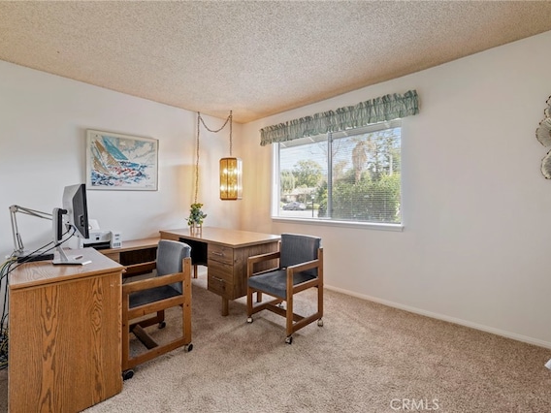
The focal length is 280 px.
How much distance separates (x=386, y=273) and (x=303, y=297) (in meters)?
0.96

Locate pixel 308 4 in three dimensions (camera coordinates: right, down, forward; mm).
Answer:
(218, -1334, 1868)

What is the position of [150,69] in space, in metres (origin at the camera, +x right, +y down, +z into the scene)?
(-1.23, -1.35, 2.72)

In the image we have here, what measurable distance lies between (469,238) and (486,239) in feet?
0.41

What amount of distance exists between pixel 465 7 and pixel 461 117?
969mm

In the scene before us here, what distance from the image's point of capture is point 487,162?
8.22ft

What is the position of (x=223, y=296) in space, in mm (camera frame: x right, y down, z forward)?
(-501, 860, 2686)

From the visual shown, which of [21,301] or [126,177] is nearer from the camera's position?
[21,301]

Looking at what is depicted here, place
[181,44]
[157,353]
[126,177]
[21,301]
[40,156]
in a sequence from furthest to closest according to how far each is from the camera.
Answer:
[126,177]
[40,156]
[181,44]
[157,353]
[21,301]

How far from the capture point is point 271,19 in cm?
201

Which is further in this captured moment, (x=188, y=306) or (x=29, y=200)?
(x=29, y=200)

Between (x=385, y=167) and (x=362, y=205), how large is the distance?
1.64ft

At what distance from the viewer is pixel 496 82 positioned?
2.46m

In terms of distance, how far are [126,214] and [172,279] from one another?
1.80 meters

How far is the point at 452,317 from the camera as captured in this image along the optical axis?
2.70 metres

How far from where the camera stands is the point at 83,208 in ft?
5.70

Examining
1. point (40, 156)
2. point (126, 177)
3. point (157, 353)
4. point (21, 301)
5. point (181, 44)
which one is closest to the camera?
point (21, 301)

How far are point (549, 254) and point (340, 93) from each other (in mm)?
2474

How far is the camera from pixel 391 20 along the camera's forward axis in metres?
2.06

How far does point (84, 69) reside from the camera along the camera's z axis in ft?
8.87

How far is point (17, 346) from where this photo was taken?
1.33 metres

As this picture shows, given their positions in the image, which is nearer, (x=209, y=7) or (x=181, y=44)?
(x=209, y=7)

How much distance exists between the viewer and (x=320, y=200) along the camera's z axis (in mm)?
3774
